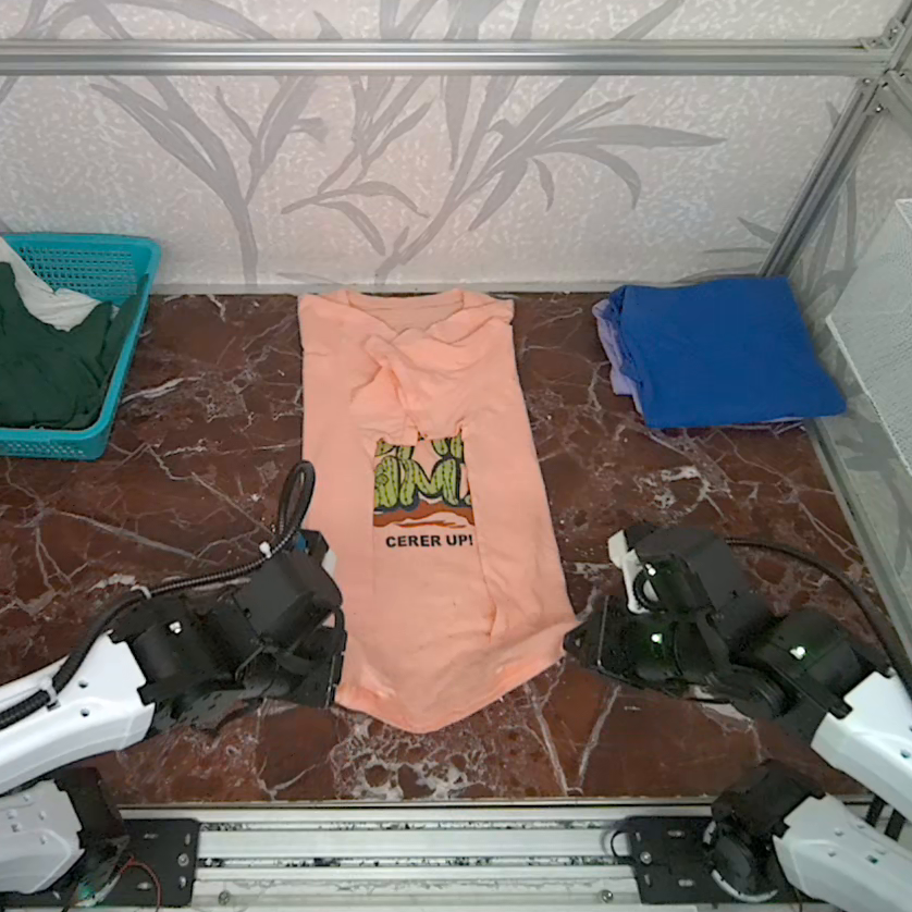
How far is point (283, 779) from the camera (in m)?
0.805
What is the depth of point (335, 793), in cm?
79.5
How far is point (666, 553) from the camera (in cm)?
61.9
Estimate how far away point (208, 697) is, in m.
0.559
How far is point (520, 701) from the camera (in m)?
0.853
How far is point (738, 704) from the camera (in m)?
0.572
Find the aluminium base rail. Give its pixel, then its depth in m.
(640, 904), 0.733 m
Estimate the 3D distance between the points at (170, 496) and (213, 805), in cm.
36.3
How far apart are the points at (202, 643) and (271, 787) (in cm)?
32.4
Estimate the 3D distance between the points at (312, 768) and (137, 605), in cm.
34.0
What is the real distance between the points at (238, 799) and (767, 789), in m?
0.480
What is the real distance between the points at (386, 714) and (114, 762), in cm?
28.5
